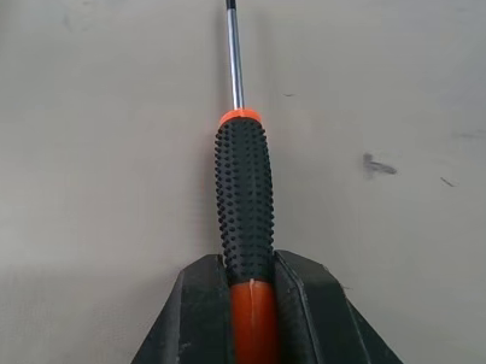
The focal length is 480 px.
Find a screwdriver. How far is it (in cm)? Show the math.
Position in the image: (243, 165)
Edge pixels: (220, 224), (273, 220)
Size in the image = √((273 − 220)² + (224 − 220)²) = 53 px
Actual size ≈ 1.1 cm
Distance = focal length × actual size / size in the image = 480 × 1.1 / 53 = 10.0 cm
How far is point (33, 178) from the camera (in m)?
0.12
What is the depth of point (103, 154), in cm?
12.0
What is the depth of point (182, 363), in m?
0.06
